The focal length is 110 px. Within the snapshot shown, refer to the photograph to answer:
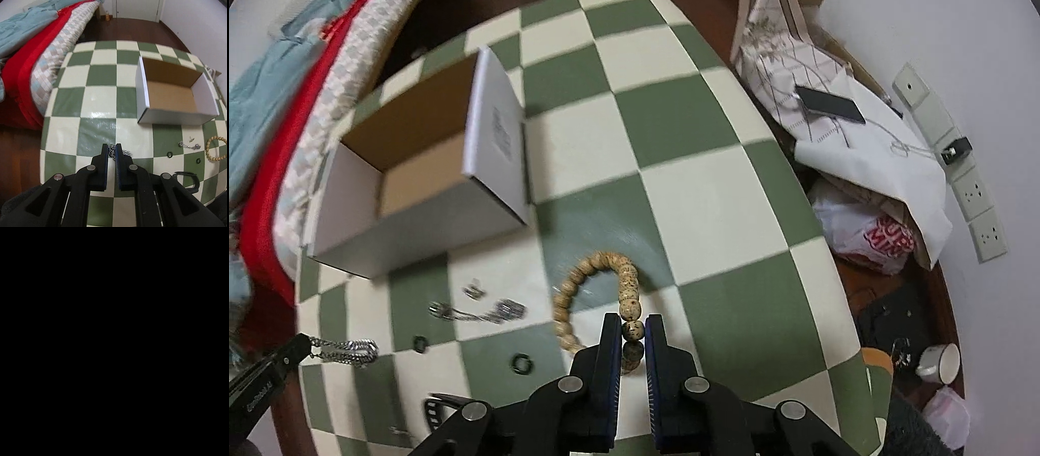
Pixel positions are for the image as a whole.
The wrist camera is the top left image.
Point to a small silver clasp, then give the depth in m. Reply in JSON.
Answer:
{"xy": [192, 139], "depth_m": 0.190}

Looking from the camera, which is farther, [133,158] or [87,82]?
[87,82]

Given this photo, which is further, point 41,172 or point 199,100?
point 199,100

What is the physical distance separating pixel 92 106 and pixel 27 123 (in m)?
0.371

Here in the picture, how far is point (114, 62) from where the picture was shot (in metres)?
0.274

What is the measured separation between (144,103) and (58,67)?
1.050ft

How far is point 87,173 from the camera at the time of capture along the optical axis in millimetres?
65

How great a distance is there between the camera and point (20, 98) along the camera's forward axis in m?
0.252

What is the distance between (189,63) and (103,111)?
363 mm

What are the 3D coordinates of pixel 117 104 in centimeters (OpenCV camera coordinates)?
(0.9, -1.8, 22.3)

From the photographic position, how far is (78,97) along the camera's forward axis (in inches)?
9.11

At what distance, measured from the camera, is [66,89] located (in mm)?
241

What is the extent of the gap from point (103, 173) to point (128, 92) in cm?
19.3

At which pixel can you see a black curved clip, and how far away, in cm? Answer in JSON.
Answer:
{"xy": [188, 178], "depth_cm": 15.8}

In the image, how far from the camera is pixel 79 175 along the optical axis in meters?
0.061

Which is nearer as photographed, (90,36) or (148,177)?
(148,177)

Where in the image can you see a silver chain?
(112, 151)

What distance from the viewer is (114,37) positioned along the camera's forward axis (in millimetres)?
1066

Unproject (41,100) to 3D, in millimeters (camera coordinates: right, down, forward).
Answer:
(-219, -44, 272)

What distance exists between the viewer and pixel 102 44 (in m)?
0.317

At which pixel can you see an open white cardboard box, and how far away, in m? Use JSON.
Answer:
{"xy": [176, 92], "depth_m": 0.236}
